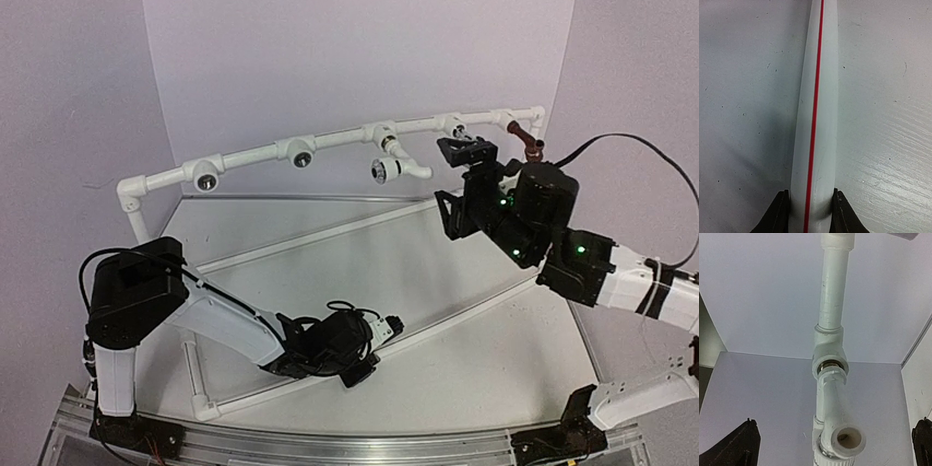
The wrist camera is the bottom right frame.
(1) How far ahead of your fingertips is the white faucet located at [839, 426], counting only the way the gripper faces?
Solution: 16 mm
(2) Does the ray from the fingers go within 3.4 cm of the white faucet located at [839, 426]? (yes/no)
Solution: Yes
